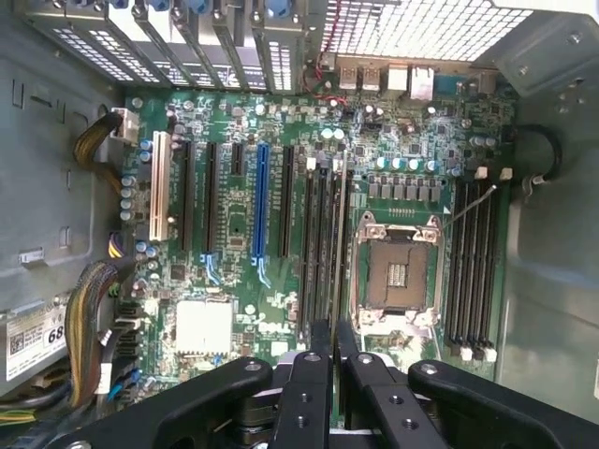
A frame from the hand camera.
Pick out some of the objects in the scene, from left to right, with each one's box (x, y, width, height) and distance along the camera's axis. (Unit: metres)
black cable: [0, 382, 70, 29], 0.231 m
yellow black cable bundle: [65, 256, 70, 154], 0.226 m
yellow black cable bundle: [74, 112, 49, 81], 0.230 m
yellow black cable bundle: [109, 232, 16, 26], 0.267 m
green motherboard: [122, 76, 394, 322], 0.302 m
white expansion slot: [149, 132, 22, 109], 0.282 m
black memory slot: [179, 141, 17, 112], 0.291 m
black memory slot: [202, 143, 17, 110], 0.295 m
black memory slot: [231, 143, 13, 33], 0.294 m
blue expansion slot: [251, 143, 19, 145], 0.295 m
black memory slot: [278, 146, 17, 111], 0.295 m
black memory slot: [297, 172, 17, 161], 0.302 m
black memory slot: [311, 168, 20, 152], 0.303 m
black memory slot: [338, 170, 16, 143], 0.303 m
black memory slot: [445, 181, 21, 165], 0.306 m
black memory slot: [457, 184, 21, 160], 0.300 m
black memory slot: [481, 189, 21, 155], 0.303 m
black cable: [517, 123, 45, 58], 0.253 m

